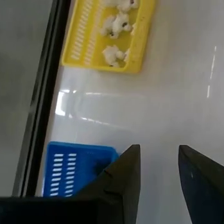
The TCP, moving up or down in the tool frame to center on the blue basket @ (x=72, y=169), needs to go 5.3 in down.
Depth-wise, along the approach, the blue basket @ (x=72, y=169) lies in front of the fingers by 7.2 in.
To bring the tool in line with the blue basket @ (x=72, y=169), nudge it left.
